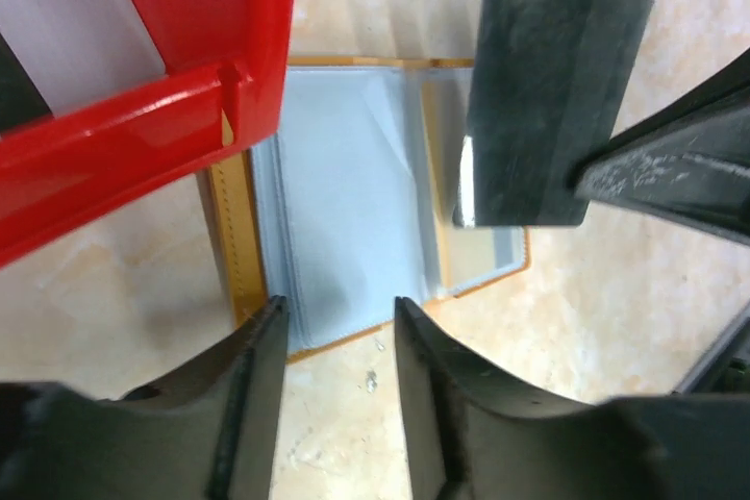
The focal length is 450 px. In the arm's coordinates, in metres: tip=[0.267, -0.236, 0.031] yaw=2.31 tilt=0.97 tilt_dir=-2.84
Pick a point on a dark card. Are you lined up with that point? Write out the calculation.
Dark card: pixel (541, 104)
Where the gripper would land, going straight down: (323, 304)
Error right in the picture ≈ 0.064 m
Error up in the picture ≈ 0.070 m
Picture right, in the arm's axes = (cos(yaw), sin(yaw)) = (cos(2.31), sin(2.31)) = (-0.674, 0.739)
Picture up, in the arm's axes = (-sin(yaw), cos(yaw)) = (-0.739, -0.674)
Move = error right × picture right + error up × picture up = 0.064 × (-0.674, 0.739) + 0.070 × (-0.739, -0.674) = (-0.095, 0.000) m
New position = tip + move = (0.267, -0.236) + (-0.095, 0.000) = (0.172, -0.236) m
Distance to move = √((-0.095)² + 0.000²) = 0.095 m
Lined up (within 0.02 m)? 0.095 ≥ 0.02, so no
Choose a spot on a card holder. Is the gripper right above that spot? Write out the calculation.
Card holder: pixel (339, 240)
Where the gripper would land, going straight down: (323, 304)
Error right in the picture ≈ 0.005 m
Error up in the picture ≈ 0.023 m
Picture right, in the arm's axes = (cos(yaw), sin(yaw)) = (cos(2.31), sin(2.31)) = (-0.674, 0.739)
Picture up, in the arm's axes = (-sin(yaw), cos(yaw)) = (-0.739, -0.674)
Move = error right × picture right + error up × picture up = 0.005 × (-0.674, 0.739) + 0.023 × (-0.739, -0.674) = (-0.020, -0.012) m
New position = tip + move = (0.267, -0.236) + (-0.020, -0.012) = (0.247, -0.248) m
Distance to move = √((-0.020)² + (-0.012)²) = 0.023 m
Lined up (within 0.02 m)? 0.023 ≥ 0.02, so no
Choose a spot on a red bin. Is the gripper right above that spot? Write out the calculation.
Red bin: pixel (79, 177)
Where the gripper would land, going straight down: (323, 304)
Error right in the picture ≈ -0.076 m
Error up in the picture ≈ 0.035 m
Picture right, in the arm's axes = (cos(yaw), sin(yaw)) = (cos(2.31), sin(2.31)) = (-0.674, 0.739)
Picture up, in the arm's axes = (-sin(yaw), cos(yaw)) = (-0.739, -0.674)
Move = error right × picture right + error up × picture up = -0.076 × (-0.674, 0.739) + 0.035 × (-0.739, -0.674) = (0.025, -0.080) m
New position = tip + move = (0.267, -0.236) + (0.025, -0.080) = (0.292, -0.316) m
Distance to move = √(0.025² + (-0.080)²) = 0.084 m
Lined up (within 0.02 m)? 0.084 ≥ 0.02, so no
